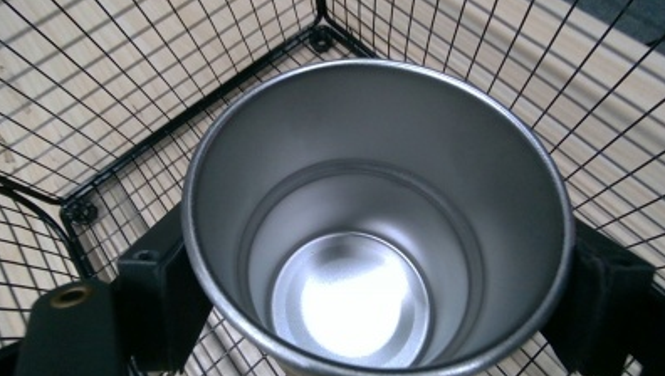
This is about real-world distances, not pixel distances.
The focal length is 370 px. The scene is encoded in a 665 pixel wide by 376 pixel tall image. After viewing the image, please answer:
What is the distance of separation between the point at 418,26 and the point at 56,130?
24.7 cm

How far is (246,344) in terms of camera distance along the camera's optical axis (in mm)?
173

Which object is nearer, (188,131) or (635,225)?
(635,225)

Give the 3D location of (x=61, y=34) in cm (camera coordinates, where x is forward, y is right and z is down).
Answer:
(26.7, -20.5, -11.6)

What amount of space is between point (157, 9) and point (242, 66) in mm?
94

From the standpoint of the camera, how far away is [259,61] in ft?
0.751

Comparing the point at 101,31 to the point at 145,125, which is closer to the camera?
the point at 145,125

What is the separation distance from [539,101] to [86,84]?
0.291 m

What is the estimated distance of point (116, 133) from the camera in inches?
8.95

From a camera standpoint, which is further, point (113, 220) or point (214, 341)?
point (113, 220)

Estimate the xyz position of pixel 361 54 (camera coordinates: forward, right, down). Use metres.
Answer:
(0.228, 0.018, -0.084)

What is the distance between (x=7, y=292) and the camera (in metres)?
0.194

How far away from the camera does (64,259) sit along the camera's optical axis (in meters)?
0.198

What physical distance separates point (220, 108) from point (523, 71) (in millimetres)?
183

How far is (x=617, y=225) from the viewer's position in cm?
17.8

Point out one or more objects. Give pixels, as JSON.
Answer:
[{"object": "steel cup", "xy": [377, 225]}]

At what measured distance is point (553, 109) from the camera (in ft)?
0.672

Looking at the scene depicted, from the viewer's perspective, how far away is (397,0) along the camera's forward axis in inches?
9.70
